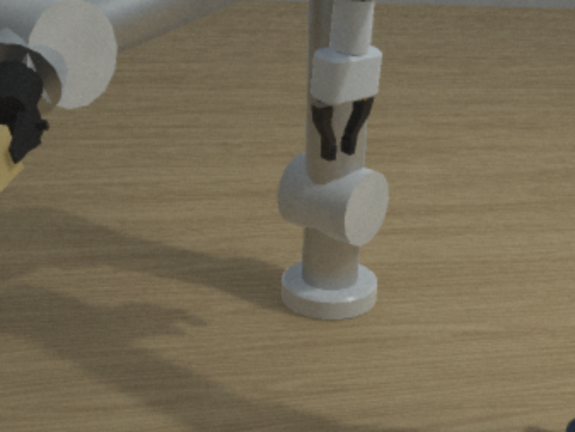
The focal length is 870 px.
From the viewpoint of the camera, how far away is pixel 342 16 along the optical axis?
94.4 cm

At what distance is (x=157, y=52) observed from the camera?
2720 millimetres

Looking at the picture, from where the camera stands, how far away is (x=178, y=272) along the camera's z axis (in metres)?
1.356

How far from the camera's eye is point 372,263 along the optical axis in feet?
4.578

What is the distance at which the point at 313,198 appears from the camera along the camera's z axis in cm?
117.9

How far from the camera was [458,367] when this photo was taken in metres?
1.113

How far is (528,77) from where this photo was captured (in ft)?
8.541

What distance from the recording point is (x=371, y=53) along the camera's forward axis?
97.8 cm

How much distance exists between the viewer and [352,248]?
48.05 inches
